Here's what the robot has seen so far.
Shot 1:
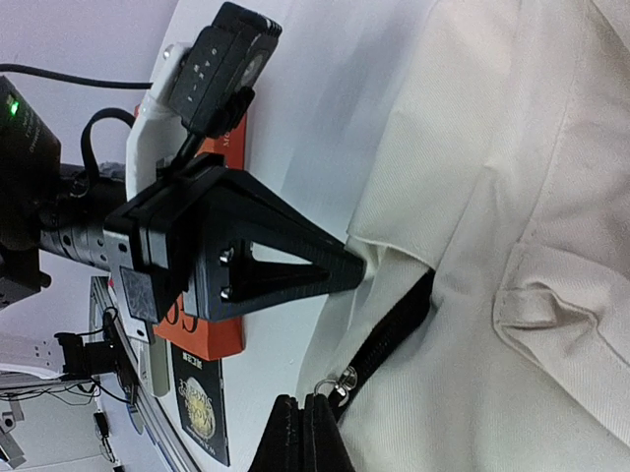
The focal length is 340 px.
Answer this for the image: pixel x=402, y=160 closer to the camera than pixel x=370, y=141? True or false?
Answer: True.
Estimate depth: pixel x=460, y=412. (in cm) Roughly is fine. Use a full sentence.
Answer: In this image, the depth of pixel x=460, y=412 is roughly 12 cm.
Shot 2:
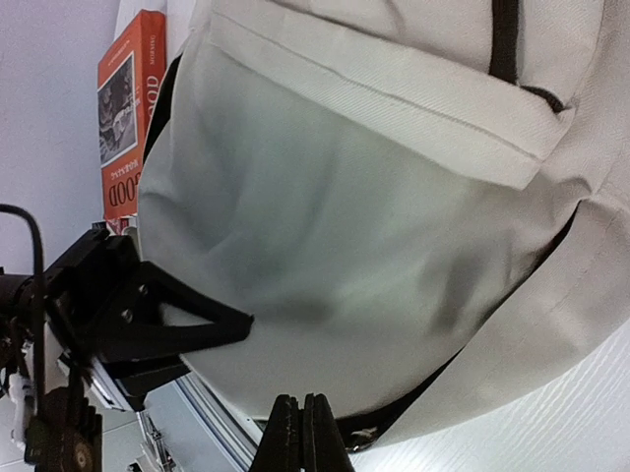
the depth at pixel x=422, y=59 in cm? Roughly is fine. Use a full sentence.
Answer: Pixel x=422, y=59 is at a depth of 10 cm.
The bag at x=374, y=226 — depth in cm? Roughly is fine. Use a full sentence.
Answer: Along the camera's viewing axis, the bag at x=374, y=226 is 14 cm out.
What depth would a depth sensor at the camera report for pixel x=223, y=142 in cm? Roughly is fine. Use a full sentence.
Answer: As far as I can tell, pixel x=223, y=142 is 19 cm from the camera.
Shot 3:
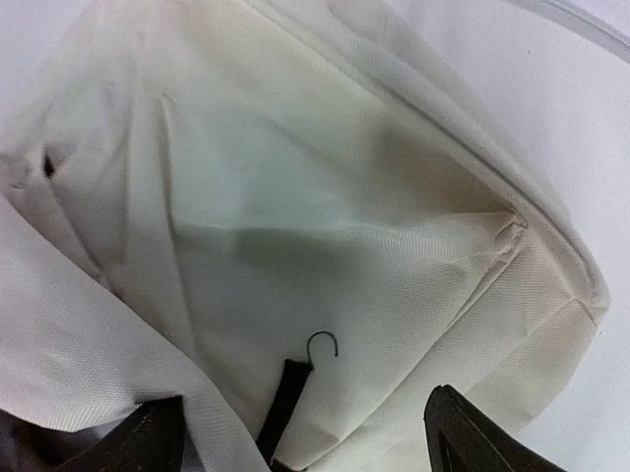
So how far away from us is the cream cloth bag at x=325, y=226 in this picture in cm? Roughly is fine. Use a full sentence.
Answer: In camera coordinates, the cream cloth bag at x=325, y=226 has a depth of 14 cm.
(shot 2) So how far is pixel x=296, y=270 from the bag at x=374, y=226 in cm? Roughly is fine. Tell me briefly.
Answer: Straight-line distance, pixel x=296, y=270 to the bag at x=374, y=226: 5 cm.
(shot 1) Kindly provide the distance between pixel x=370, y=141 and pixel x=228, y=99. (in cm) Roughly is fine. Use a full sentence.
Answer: Taking depth into account, pixel x=370, y=141 and pixel x=228, y=99 are 11 cm apart.
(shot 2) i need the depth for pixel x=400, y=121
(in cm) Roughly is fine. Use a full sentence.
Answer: The distance between the camera and pixel x=400, y=121 comes out to 12 cm.
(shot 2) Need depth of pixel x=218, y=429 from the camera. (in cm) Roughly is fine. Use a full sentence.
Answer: Along the camera's viewing axis, pixel x=218, y=429 is 43 cm out.
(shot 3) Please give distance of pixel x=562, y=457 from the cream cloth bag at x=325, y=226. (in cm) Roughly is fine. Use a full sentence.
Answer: The 3D distance between pixel x=562, y=457 and the cream cloth bag at x=325, y=226 comes to 22 cm.
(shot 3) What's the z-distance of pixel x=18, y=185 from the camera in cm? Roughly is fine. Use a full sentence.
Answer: The estimated depth of pixel x=18, y=185 from the camera is 16 cm.
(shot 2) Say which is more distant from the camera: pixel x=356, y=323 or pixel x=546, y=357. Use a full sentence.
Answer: Ranking pixel x=356, y=323 and pixel x=546, y=357 by depth, the farther comes out as pixel x=356, y=323.
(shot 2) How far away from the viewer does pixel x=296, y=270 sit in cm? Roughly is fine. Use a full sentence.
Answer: Relative to the camera, pixel x=296, y=270 sits at a depth of 17 cm.
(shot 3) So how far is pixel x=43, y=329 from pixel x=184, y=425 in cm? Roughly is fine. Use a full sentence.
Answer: As the crow flies, pixel x=43, y=329 to pixel x=184, y=425 is 6 cm.
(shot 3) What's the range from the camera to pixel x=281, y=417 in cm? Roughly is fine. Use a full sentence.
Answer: The range from the camera to pixel x=281, y=417 is 14 cm.
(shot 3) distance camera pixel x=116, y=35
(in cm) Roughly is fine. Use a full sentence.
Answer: The estimated depth of pixel x=116, y=35 from the camera is 16 cm.
